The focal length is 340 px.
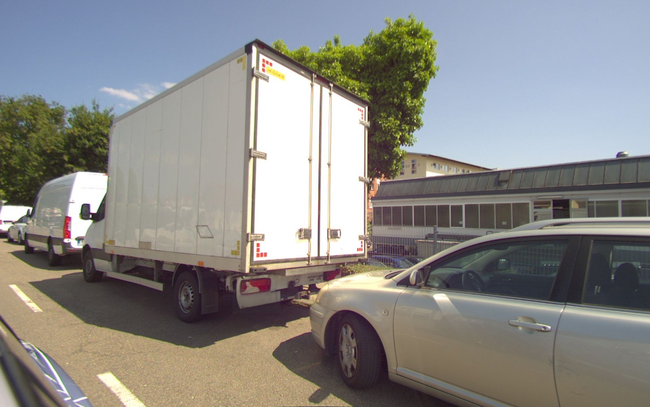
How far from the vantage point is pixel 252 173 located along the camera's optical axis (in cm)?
363

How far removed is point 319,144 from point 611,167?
26.2 m

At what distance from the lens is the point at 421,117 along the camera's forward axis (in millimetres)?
7962

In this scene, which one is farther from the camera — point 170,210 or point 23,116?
point 23,116

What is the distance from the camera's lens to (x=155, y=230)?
493 cm

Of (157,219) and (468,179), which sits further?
(468,179)

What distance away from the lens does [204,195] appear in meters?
4.15

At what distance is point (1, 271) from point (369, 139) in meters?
8.77

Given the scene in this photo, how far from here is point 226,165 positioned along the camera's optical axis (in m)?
3.90

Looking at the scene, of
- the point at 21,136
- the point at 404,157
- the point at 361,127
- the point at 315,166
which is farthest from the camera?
the point at 21,136

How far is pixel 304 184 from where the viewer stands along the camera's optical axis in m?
4.24

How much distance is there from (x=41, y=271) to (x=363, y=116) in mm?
8135

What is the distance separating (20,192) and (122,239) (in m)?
39.7

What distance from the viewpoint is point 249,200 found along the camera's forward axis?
358 cm

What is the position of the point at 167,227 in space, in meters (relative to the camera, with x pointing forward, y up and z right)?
(4.71, -0.34, -2.13)

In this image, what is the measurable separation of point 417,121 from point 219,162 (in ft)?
17.9

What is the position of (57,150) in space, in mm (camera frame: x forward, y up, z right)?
(23067, 3422, -17913)

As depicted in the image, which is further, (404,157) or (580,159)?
(580,159)

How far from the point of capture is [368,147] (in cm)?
540

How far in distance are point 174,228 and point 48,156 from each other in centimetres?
2491

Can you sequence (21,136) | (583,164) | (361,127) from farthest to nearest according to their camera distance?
(21,136) > (583,164) > (361,127)

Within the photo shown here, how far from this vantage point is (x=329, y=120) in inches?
184

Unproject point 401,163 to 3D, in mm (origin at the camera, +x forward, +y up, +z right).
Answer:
(8211, 905, 1982)
